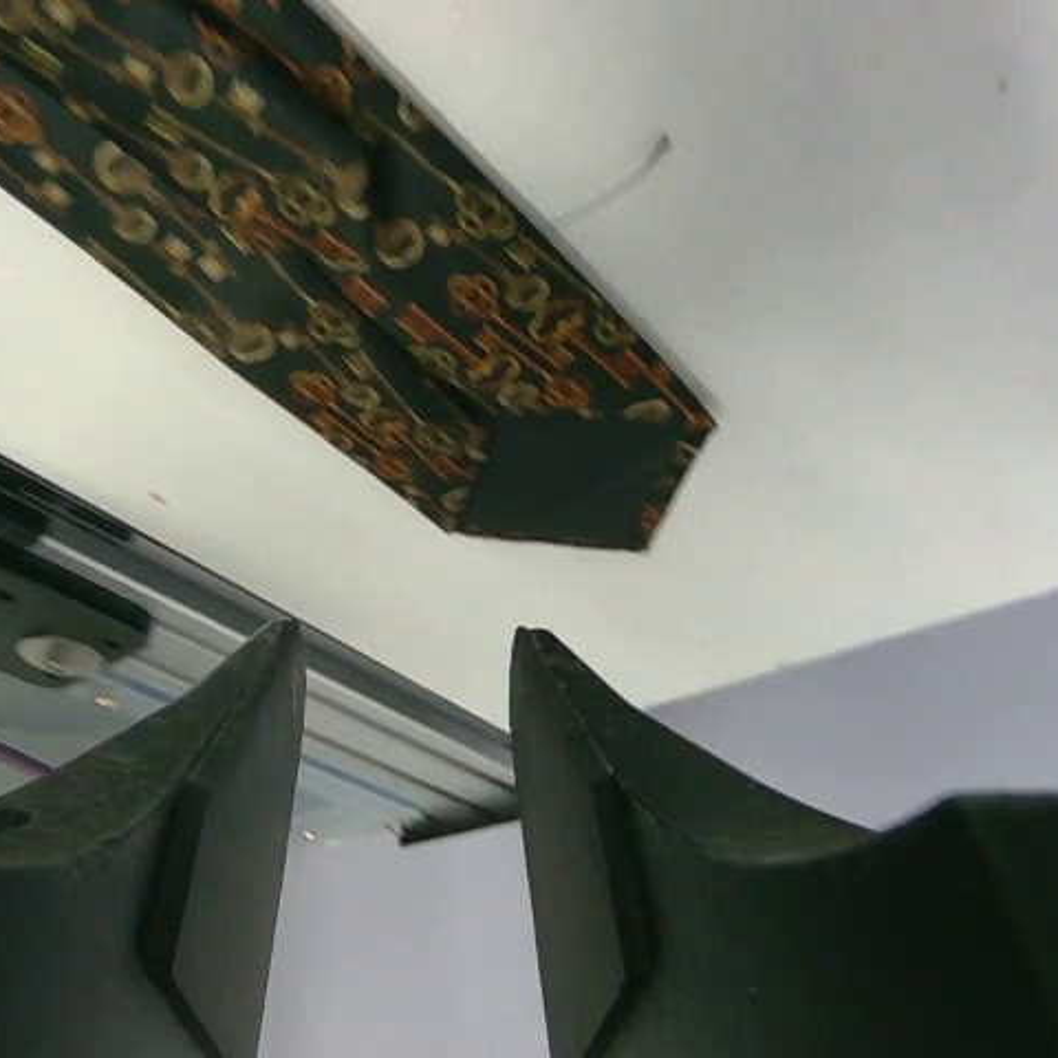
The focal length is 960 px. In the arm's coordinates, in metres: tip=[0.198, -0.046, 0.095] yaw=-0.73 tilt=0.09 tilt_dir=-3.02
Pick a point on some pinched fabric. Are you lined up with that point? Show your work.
Pinched fabric: pixel (192, 126)
Where the gripper would land: (430, 303)
Gap right in the image ≈ -0.040 m
Gap up in the image ≈ 0.040 m
Image right, in the arm's axes = (cos(yaw), sin(yaw)) = (cos(-0.73), sin(-0.73)) = (0.745, -0.667)
Image up, in the arm's axes = (-sin(yaw), cos(yaw)) = (0.667, 0.745)
Move = gap right × image right + gap up × image up = -0.040 × (0.745, -0.667) + 0.040 × (0.667, 0.745) = (-0.003, 0.056) m
New position = tip + move = (0.198, -0.046) + (-0.003, 0.056) = (0.195, 0.010) m
Length of the move = √((-0.003)² + 0.056²) = 0.056 m
Lined up (within 0.02 m)? 0.056 ≥ 0.02, so no
